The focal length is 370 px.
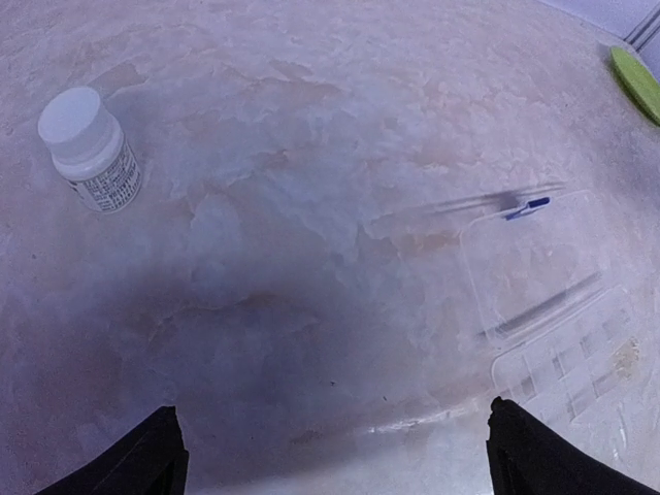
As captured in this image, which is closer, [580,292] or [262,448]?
[262,448]

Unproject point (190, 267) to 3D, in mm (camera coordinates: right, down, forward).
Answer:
(-64, 9, 157)

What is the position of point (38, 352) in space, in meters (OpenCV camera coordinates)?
(-0.136, 0.048, 0.126)

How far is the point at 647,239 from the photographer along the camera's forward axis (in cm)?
23.7

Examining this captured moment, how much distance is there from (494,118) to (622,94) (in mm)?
285

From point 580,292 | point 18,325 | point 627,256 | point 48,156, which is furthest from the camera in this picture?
point 627,256

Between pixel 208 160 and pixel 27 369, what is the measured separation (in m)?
0.140

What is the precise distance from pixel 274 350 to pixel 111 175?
0.103 m

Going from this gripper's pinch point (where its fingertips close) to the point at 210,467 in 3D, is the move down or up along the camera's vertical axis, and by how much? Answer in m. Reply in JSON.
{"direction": "down", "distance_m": 0.041}

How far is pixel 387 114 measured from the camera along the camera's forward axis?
21.3 cm

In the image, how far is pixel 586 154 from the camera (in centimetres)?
25.2

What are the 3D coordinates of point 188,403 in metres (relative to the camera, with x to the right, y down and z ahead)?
(-0.060, 0.065, 0.136)

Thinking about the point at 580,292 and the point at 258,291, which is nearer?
the point at 258,291

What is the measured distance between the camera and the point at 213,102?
0.191m

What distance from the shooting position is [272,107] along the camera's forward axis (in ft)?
0.648

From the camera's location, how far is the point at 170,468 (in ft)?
0.271

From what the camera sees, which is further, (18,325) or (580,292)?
(580,292)

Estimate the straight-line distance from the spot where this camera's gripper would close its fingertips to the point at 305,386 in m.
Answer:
0.056

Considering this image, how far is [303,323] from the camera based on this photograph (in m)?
0.158

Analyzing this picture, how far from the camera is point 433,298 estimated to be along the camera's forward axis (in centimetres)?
17.5

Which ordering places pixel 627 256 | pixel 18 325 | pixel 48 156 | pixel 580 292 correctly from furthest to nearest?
1. pixel 627 256
2. pixel 580 292
3. pixel 48 156
4. pixel 18 325

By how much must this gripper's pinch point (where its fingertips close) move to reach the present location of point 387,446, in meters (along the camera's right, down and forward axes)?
(0.024, 0.038, 0.051)

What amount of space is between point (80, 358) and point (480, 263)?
20.5 centimetres

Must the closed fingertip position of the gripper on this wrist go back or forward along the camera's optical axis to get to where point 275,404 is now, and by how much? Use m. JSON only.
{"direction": "forward", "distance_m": 0.049}

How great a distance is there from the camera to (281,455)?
13.6cm

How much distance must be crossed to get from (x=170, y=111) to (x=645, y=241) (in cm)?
37.6

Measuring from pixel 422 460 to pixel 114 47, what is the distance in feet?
1.010
